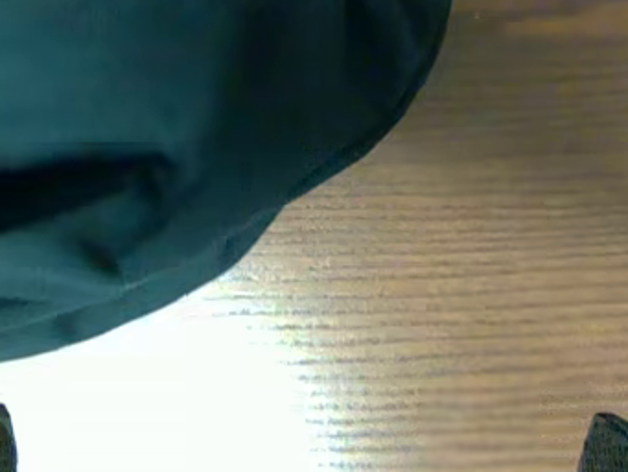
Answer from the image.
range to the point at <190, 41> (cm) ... 18
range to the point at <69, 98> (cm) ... 18
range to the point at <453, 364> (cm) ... 20
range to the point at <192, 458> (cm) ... 20
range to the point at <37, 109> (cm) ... 18
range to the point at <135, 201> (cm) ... 19
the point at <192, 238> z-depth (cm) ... 19
